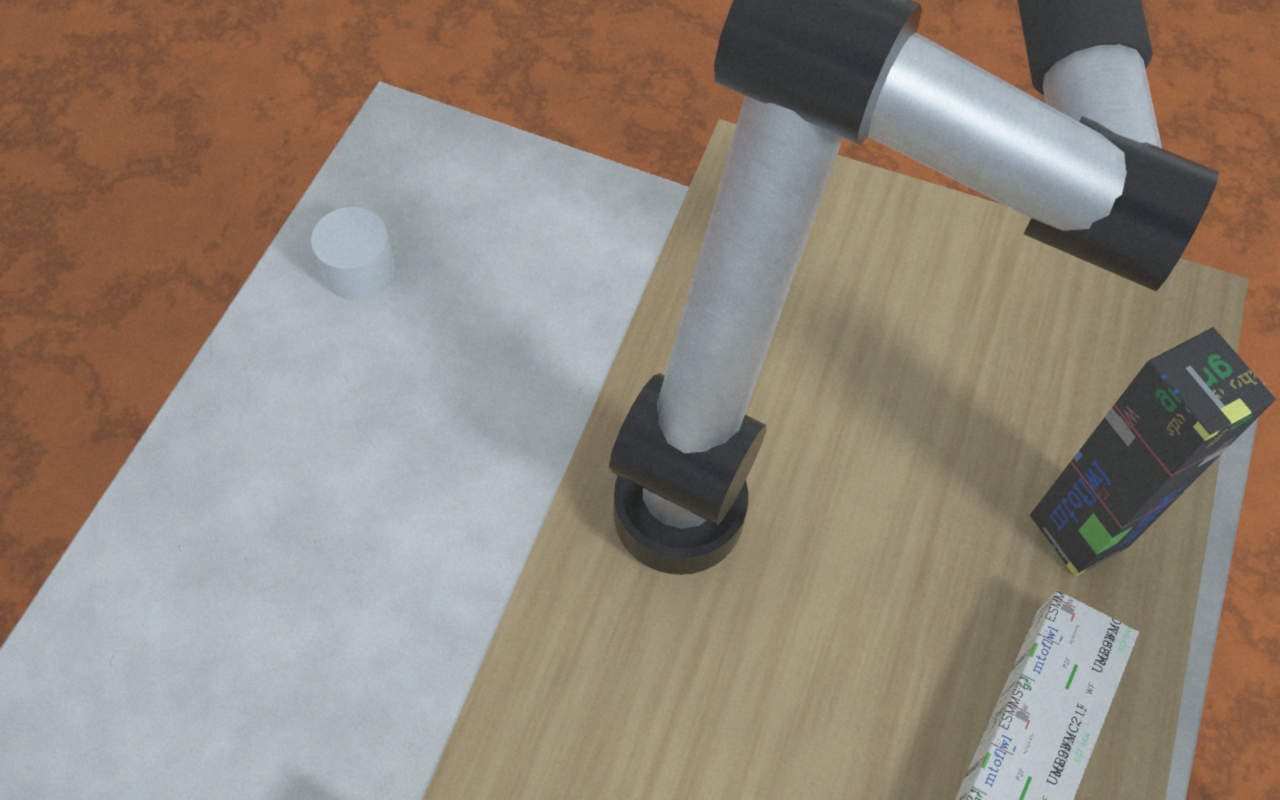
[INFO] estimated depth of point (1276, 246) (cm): 196.0
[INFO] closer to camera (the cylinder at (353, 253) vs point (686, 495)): point (686, 495)
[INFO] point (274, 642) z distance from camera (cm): 71.3
